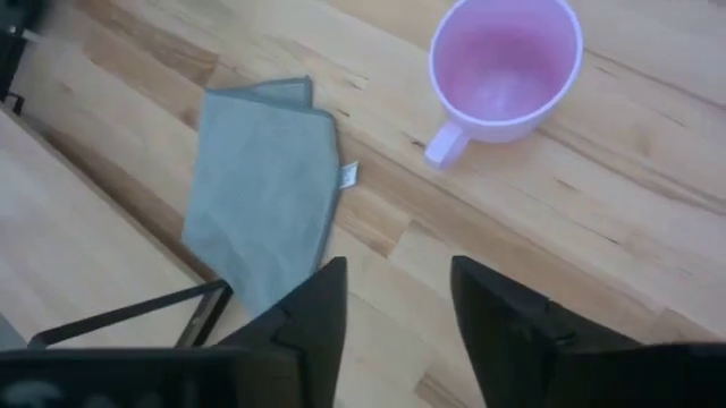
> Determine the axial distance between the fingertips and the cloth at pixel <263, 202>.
24.0 centimetres
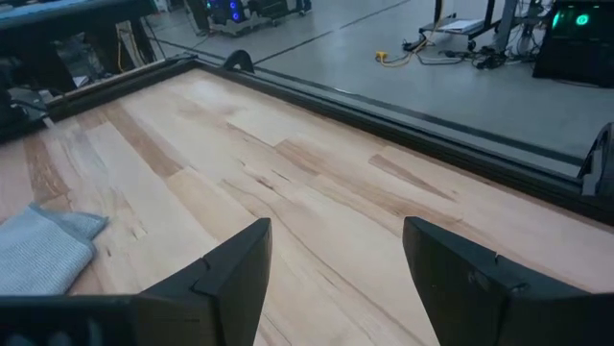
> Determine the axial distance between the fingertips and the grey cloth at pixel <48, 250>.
15.6 centimetres
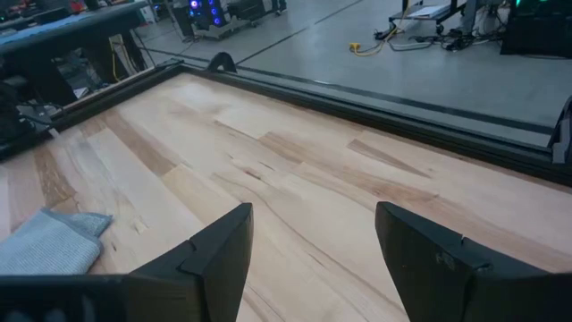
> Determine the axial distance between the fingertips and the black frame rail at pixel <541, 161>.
14.0 centimetres
